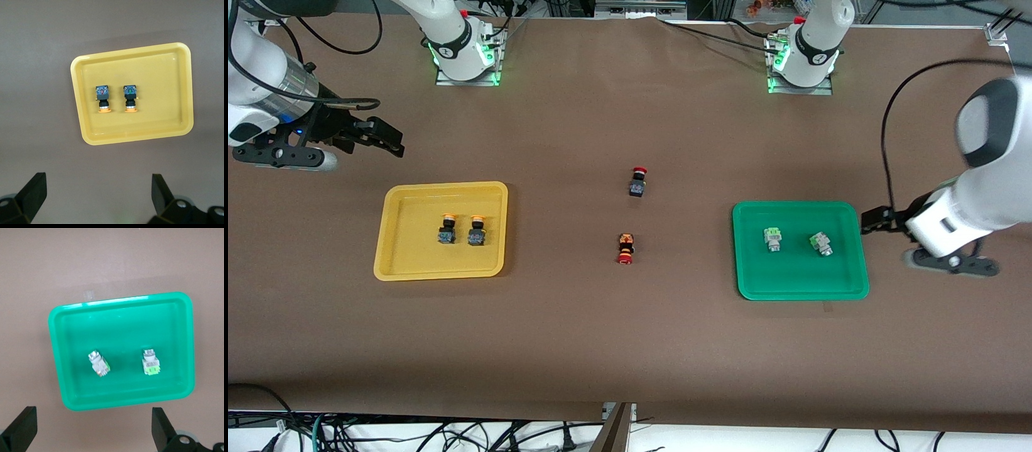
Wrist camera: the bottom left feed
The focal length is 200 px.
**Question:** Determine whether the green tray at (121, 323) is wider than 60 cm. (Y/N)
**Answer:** N

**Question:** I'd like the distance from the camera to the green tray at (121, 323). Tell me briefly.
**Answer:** The distance from the camera to the green tray at (121, 323) is 18.6 in.

